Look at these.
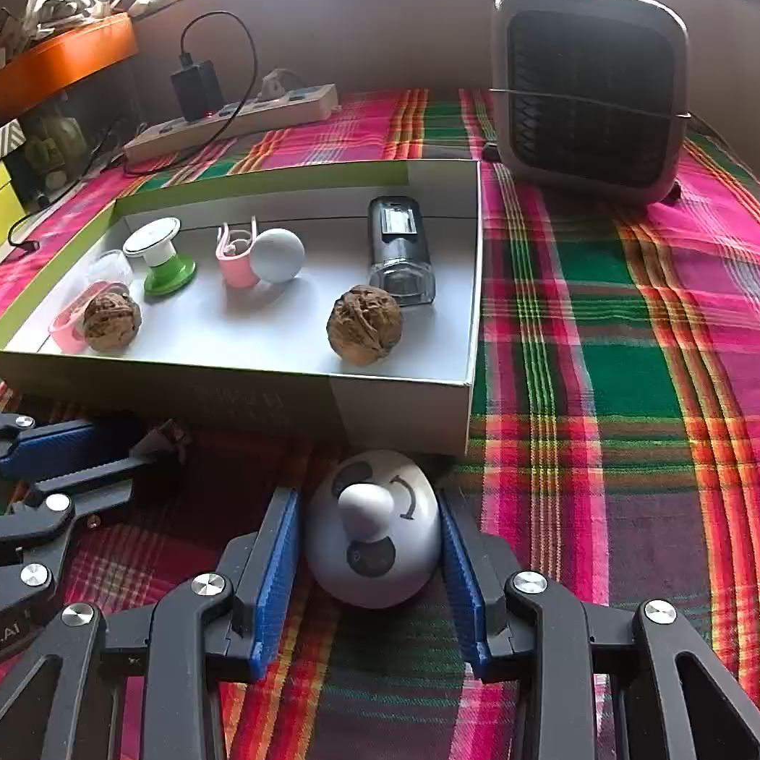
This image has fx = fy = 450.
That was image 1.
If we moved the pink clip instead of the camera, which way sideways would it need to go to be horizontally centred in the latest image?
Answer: right
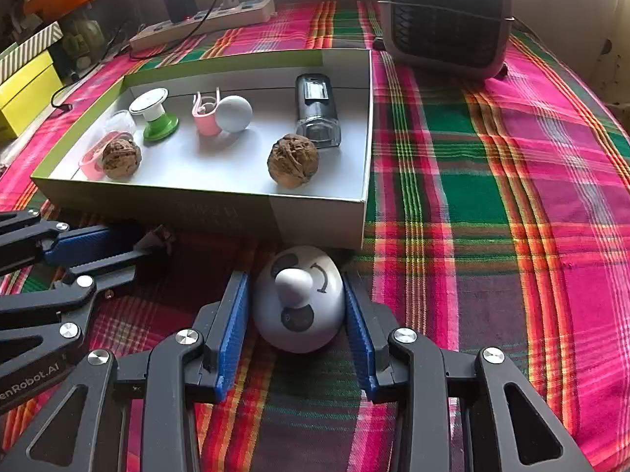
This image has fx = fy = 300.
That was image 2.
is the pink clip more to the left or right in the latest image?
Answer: left
